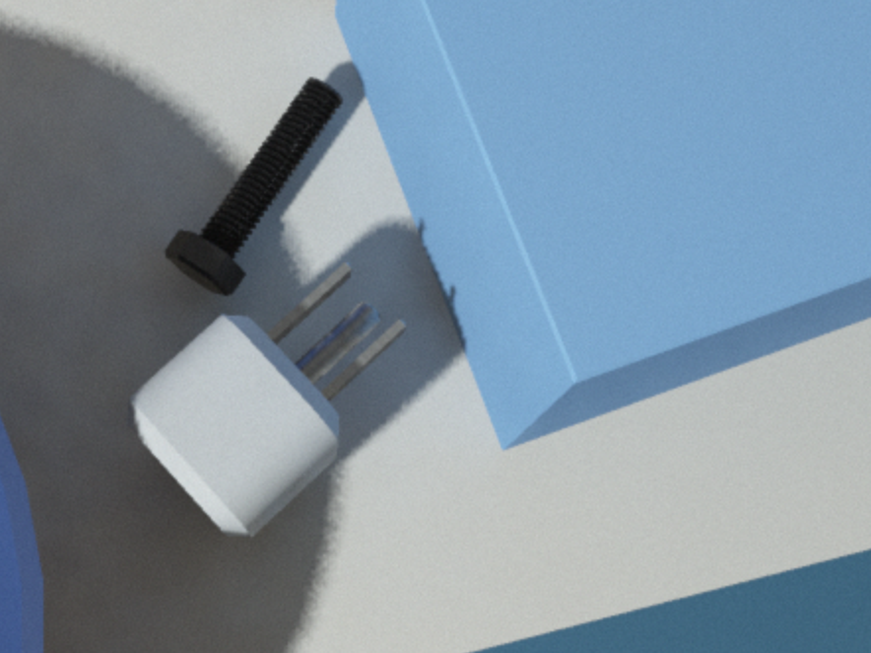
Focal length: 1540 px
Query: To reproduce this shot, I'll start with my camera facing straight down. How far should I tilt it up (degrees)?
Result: approximately 12°
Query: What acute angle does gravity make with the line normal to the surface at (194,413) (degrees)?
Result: approximately 0°
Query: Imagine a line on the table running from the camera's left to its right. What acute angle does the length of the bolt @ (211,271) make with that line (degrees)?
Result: approximately 57°
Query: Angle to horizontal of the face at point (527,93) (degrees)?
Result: approximately 0°
